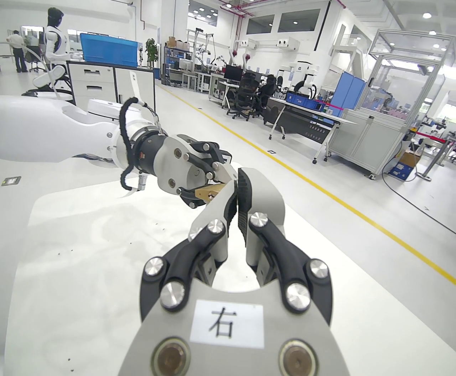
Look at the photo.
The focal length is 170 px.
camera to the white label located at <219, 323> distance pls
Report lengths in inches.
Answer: 2.0
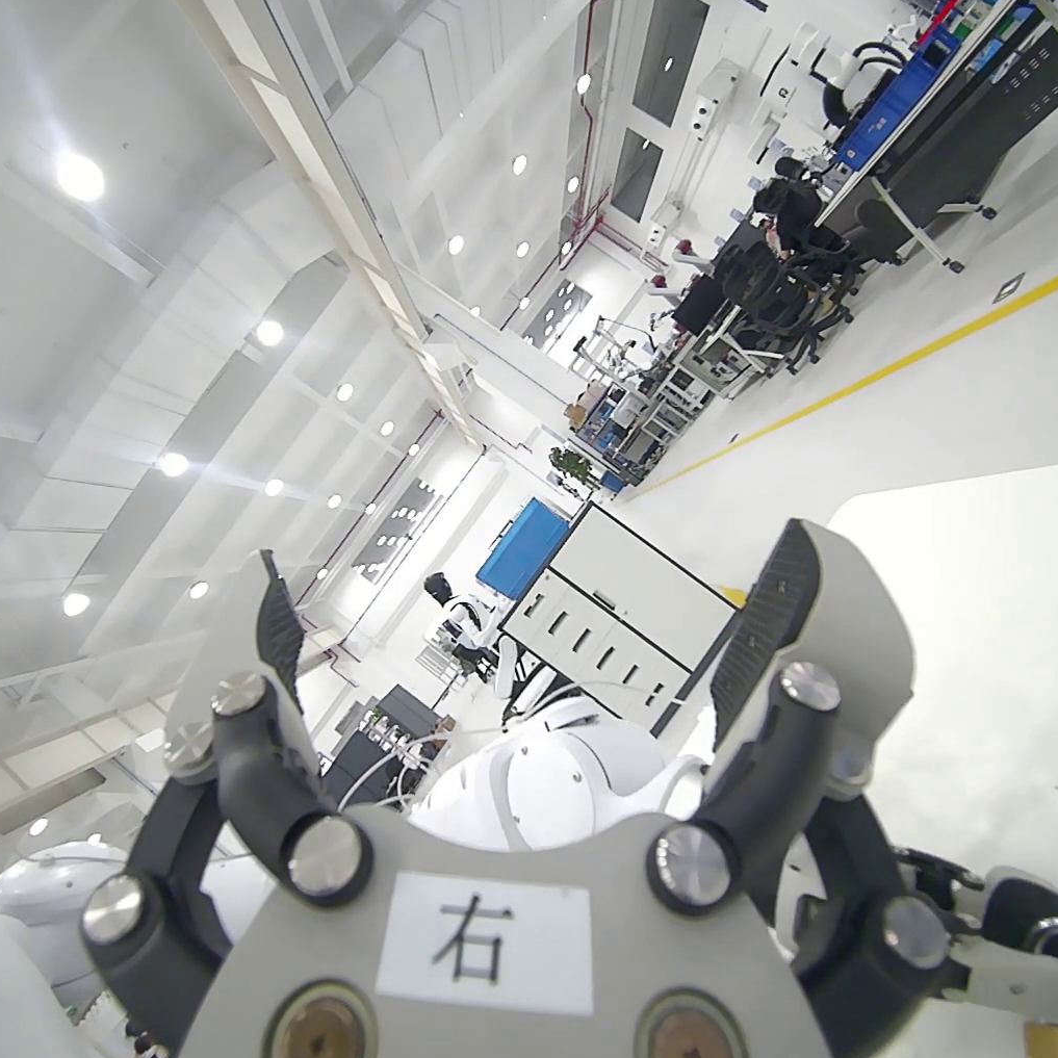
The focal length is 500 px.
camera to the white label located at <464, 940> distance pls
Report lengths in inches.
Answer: 2.2
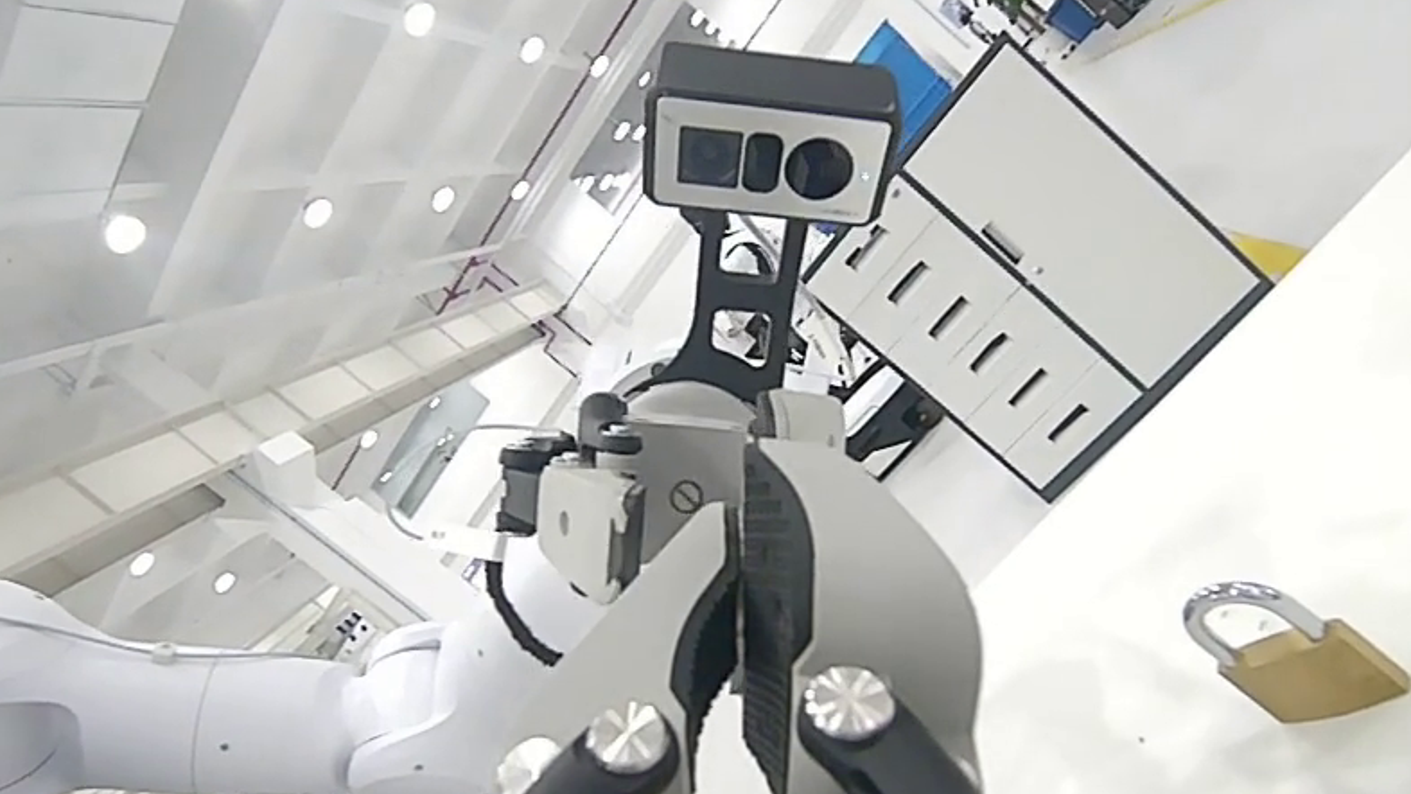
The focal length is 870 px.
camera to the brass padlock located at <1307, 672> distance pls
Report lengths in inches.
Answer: 10.5
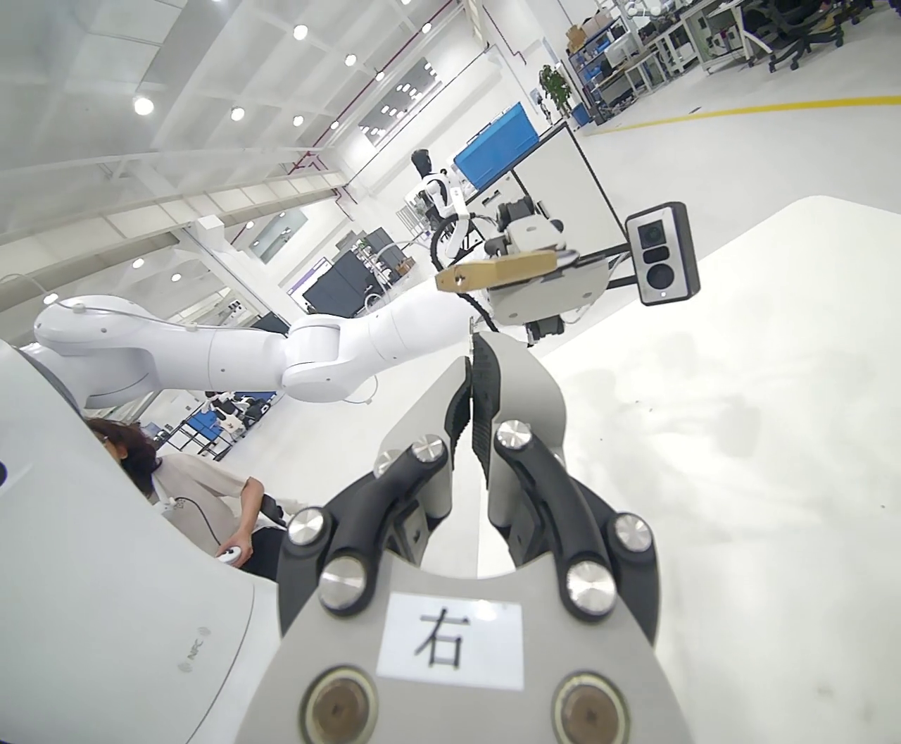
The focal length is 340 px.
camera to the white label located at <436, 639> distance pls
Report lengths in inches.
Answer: 2.0
